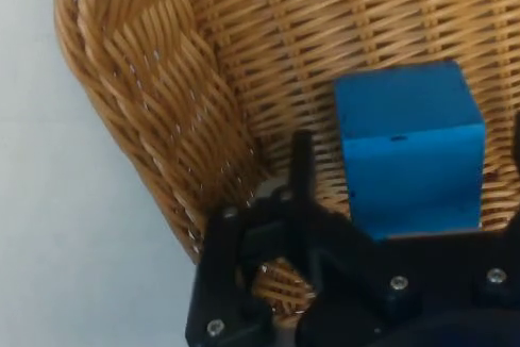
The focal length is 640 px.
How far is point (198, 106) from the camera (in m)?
0.255
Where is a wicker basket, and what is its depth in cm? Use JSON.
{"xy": [143, 97], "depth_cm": 22.8}
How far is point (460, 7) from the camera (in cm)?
25.2
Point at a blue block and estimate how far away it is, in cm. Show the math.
Pixel: (409, 170)
Opposite edges: (344, 161), (484, 142)
Apparent span = sqrt((484 - 344)^2 + (161 - 142)^2) = 141 px
Real span ≈ 5.0 cm
Depth = focal length * real span / apparent span = 640 * 5.0 / 141 = 22.7 cm
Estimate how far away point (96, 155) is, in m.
0.317
